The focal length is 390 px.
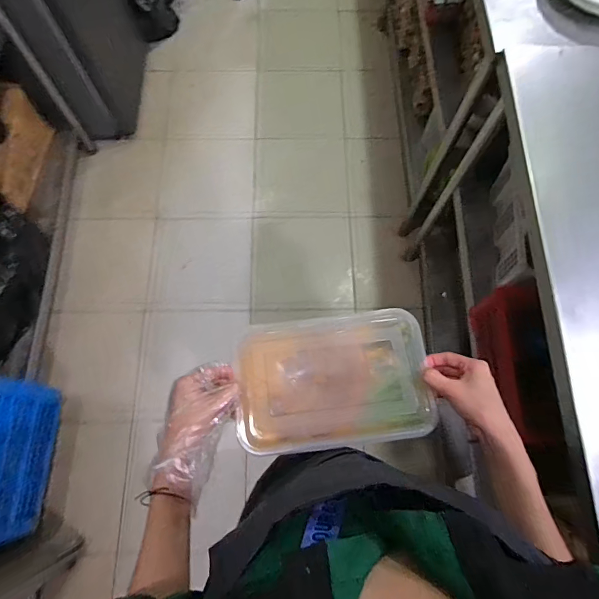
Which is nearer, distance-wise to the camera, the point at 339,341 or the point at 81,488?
the point at 339,341

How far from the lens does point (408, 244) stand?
65.72 inches

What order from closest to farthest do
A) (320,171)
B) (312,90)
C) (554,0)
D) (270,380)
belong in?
(270,380), (554,0), (320,171), (312,90)

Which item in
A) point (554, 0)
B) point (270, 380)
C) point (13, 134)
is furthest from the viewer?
point (13, 134)

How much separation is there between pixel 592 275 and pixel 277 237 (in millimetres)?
1253

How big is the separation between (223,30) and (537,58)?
1.851 m

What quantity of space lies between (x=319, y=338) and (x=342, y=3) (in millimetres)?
2255

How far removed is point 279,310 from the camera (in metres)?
1.508

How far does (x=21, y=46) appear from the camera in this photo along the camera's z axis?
1.306 metres

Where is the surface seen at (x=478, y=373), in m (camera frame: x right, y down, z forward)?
(0.208, 0.086, 0.456)

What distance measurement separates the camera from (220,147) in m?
2.017

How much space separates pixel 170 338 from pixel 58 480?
0.595m

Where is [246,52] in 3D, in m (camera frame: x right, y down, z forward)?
(-0.280, -1.318, 2.094)

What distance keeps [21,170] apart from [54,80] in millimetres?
361

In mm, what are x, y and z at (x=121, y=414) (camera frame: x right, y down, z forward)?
(-657, 425, 1448)

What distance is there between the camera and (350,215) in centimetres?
171.5

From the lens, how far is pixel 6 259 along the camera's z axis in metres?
1.292

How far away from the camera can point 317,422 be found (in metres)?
0.480

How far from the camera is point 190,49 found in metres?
2.041

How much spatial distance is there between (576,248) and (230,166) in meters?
1.735

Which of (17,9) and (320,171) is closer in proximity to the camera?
(17,9)

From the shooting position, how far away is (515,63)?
791mm
